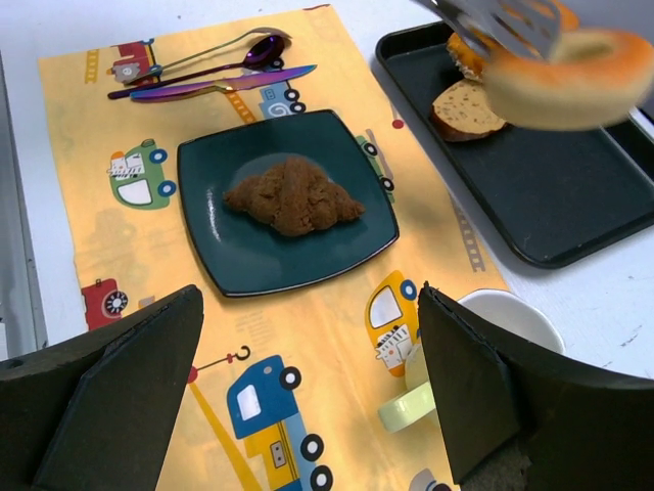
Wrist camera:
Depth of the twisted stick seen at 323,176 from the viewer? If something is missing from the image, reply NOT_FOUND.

NOT_FOUND

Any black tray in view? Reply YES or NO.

YES

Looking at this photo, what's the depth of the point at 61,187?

roughly 386 mm

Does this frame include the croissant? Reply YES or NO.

YES

